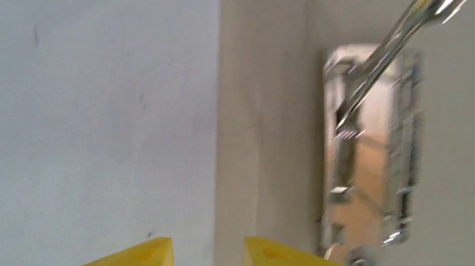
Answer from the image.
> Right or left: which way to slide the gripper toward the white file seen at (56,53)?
Left
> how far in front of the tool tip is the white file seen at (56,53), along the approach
Approximately 0.063 m
